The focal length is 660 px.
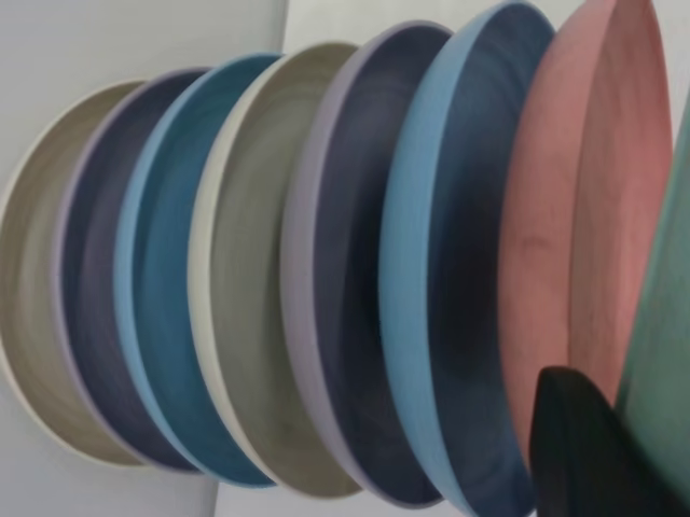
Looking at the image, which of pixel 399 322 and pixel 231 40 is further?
pixel 231 40

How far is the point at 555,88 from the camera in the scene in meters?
0.18

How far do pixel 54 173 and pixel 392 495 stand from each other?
0.662 feet

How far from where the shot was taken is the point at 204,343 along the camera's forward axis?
23.3 cm

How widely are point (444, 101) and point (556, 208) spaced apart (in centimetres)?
4.6

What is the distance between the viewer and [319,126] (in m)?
0.22

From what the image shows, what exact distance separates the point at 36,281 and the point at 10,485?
13.9cm

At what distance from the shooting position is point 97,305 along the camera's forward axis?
0.28 meters

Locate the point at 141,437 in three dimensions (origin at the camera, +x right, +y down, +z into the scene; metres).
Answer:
(-0.093, 0.076, 0.294)

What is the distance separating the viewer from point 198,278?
228 mm

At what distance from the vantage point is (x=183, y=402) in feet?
0.85

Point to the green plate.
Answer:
(663, 367)

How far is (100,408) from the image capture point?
277 millimetres

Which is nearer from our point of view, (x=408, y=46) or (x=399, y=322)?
(x=399, y=322)

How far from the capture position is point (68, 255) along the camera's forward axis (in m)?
0.26

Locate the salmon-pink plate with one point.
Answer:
(588, 215)

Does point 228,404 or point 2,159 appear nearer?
point 228,404

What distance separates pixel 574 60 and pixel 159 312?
0.17 meters

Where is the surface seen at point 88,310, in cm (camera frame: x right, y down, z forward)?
(-10.7, 1.8, 27.1)
